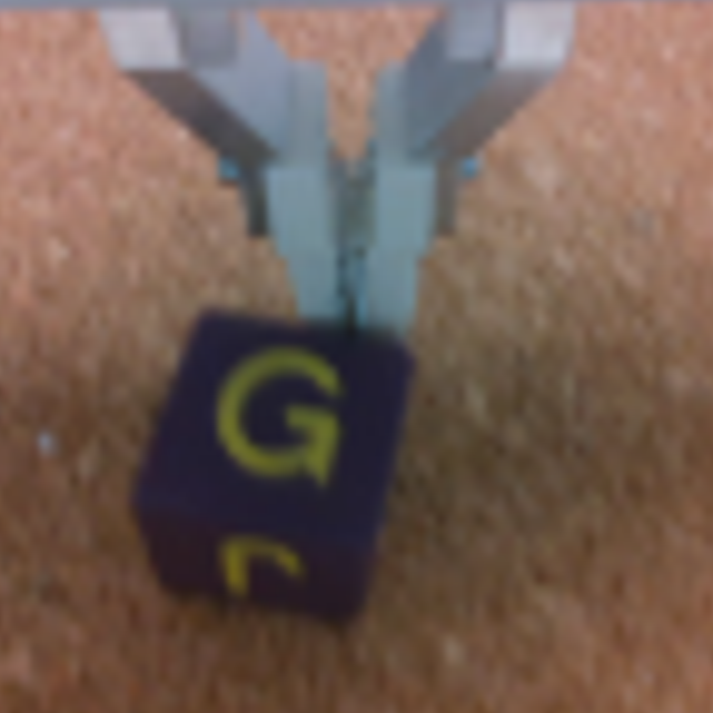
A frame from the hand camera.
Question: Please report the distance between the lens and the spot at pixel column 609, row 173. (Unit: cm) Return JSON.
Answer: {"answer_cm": 22.7}

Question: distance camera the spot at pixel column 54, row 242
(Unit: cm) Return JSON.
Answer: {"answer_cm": 21.1}

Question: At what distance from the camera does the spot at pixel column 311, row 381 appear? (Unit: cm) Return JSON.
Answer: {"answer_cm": 14.3}

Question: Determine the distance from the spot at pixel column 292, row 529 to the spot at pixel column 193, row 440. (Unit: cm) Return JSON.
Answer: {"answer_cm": 1.8}

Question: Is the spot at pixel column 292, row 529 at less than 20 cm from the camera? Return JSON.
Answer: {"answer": true}

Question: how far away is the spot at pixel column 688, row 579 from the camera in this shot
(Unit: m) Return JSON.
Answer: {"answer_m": 0.178}

